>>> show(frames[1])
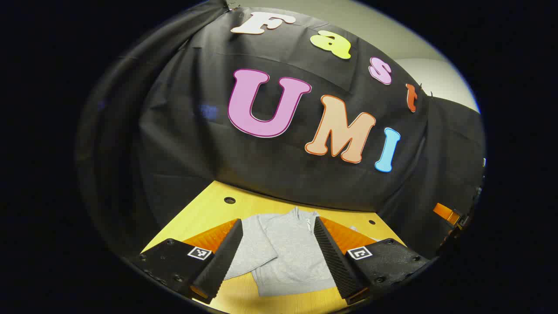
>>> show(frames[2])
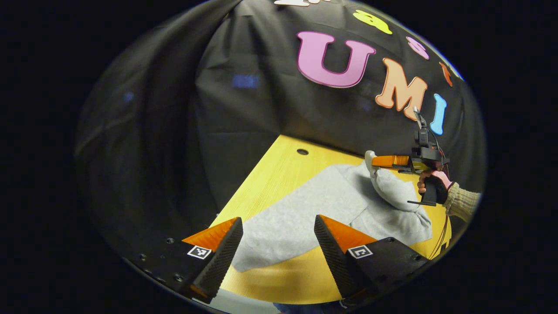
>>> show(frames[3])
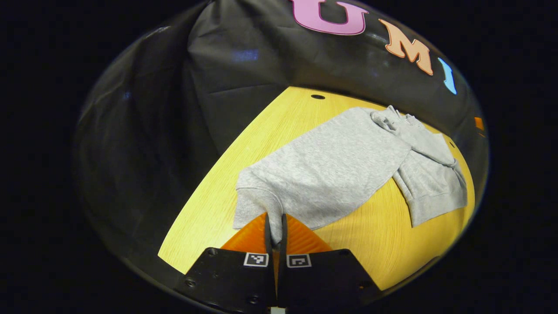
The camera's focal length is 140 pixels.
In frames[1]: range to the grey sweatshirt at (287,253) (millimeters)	343
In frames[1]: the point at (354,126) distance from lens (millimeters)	556
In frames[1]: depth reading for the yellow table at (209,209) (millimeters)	445
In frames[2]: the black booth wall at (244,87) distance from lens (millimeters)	500
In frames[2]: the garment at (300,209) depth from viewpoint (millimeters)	306
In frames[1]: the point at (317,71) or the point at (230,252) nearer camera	point at (230,252)
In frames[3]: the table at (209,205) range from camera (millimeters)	154
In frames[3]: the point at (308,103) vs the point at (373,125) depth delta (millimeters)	105
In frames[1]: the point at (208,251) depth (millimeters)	65
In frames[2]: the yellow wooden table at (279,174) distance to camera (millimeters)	422
